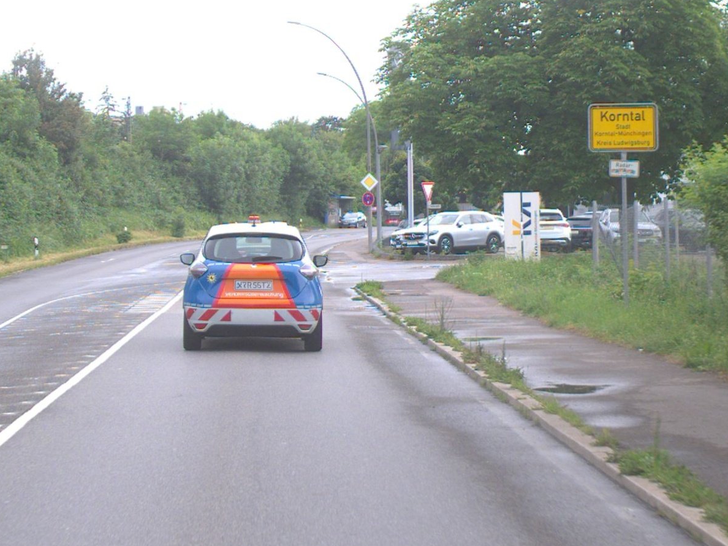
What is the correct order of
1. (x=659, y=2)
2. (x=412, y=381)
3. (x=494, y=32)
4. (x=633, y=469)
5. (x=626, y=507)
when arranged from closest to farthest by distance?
1. (x=626, y=507)
2. (x=633, y=469)
3. (x=412, y=381)
4. (x=659, y=2)
5. (x=494, y=32)

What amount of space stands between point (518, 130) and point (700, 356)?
33151mm

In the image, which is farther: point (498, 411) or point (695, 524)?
point (498, 411)

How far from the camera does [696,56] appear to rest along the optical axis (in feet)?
178

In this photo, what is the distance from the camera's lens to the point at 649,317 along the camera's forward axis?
27128 mm

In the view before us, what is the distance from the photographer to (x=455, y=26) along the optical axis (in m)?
56.9

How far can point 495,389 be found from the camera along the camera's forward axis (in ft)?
64.5

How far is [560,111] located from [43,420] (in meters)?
40.6

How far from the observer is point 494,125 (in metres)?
54.3

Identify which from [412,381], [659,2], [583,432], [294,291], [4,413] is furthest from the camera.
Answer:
[659,2]

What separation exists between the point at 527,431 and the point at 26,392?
546cm

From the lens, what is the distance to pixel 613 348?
964 inches

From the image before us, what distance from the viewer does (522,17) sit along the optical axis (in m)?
56.1

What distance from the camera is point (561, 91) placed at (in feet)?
180

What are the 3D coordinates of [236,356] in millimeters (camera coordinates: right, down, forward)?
(-1474, 965, 24337)

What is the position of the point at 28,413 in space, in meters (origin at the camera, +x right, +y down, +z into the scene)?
(-2.73, 1.14, 17.05)

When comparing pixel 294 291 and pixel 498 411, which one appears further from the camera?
pixel 294 291

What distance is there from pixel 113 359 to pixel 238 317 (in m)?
1.58

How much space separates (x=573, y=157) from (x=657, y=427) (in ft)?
129

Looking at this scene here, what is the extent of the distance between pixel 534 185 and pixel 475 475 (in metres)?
47.1

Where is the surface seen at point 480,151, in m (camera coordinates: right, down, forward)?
(3.04, -3.16, 54.72)

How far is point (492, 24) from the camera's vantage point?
56.9m

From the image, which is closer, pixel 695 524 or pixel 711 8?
pixel 695 524
